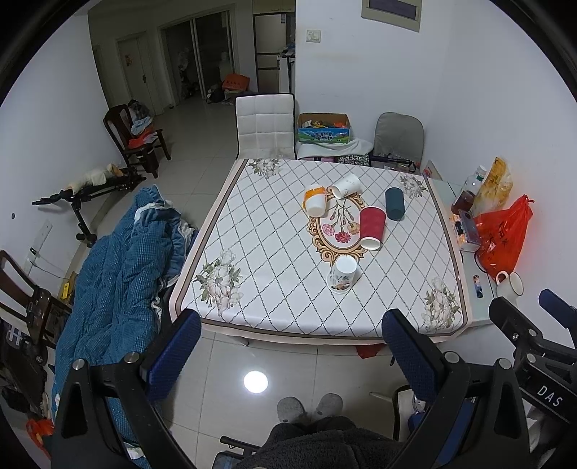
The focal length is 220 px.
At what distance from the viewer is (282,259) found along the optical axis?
625mm

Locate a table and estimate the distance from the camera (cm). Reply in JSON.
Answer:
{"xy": [274, 289], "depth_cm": 57.3}

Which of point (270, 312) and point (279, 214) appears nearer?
point (270, 312)

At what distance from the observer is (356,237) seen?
26.49 inches

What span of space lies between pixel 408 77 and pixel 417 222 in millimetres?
1146

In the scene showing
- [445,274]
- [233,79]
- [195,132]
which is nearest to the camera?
[445,274]

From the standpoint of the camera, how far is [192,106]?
12.056 ft

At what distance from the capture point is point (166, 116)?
136.21 inches

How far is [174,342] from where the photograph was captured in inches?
3.14

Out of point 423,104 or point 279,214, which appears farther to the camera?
point 423,104

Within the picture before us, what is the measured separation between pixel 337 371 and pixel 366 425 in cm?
38.7

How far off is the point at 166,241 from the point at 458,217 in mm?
1341

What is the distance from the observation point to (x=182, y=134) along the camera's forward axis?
9.132 feet

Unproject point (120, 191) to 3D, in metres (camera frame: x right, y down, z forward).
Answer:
(-2.011, -0.637, 1.970)

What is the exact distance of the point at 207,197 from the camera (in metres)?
1.89

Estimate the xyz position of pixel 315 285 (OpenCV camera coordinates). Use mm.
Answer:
(64, 106, 577)

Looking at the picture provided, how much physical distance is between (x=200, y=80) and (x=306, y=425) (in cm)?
525.1

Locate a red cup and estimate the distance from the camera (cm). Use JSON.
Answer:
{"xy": [371, 227], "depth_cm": 61.4}

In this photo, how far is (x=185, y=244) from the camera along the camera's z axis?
3.551ft
